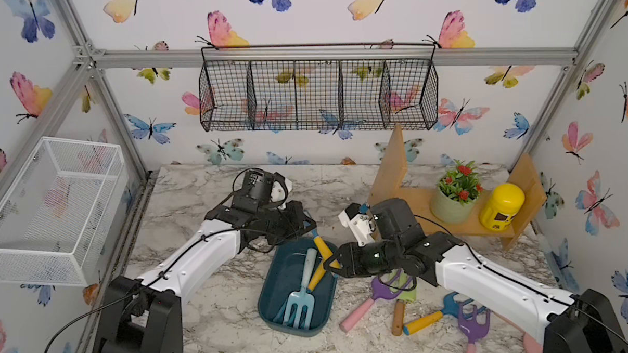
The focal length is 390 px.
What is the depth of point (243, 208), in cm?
70.9
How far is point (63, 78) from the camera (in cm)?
88.6
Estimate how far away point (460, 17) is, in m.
0.91
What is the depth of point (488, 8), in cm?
89.6
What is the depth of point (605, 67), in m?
0.90
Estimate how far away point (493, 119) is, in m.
1.13
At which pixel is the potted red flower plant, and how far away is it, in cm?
(462, 174), 90.1 cm
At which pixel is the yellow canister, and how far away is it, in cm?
(505, 200), 92.1 cm
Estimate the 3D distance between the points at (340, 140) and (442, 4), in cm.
45.1
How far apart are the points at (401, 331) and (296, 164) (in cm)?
61.7
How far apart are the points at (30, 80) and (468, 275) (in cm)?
90.8
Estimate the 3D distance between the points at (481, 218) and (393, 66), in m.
0.44
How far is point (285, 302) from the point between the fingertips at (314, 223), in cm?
21.1
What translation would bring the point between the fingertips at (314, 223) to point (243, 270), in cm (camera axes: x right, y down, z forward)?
-18.0, 12.5, 13.3
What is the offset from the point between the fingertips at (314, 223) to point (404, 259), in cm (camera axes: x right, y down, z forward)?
14.8, 5.1, -23.1
